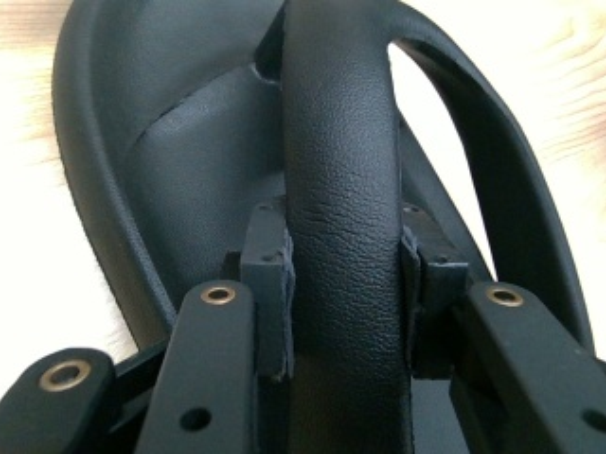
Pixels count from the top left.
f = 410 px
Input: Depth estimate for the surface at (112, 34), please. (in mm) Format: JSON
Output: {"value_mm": 101}
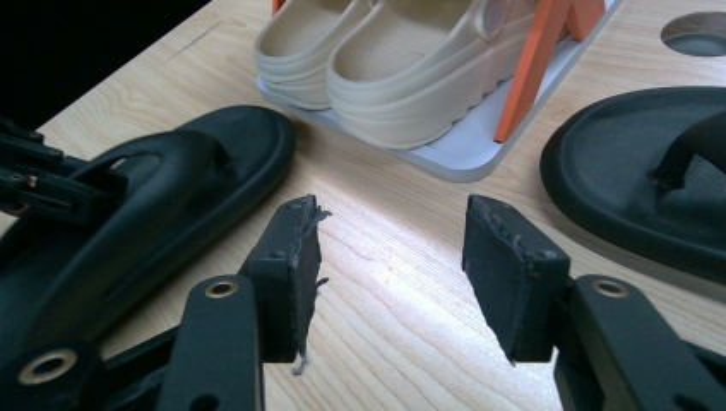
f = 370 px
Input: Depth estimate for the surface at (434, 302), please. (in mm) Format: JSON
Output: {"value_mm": 197}
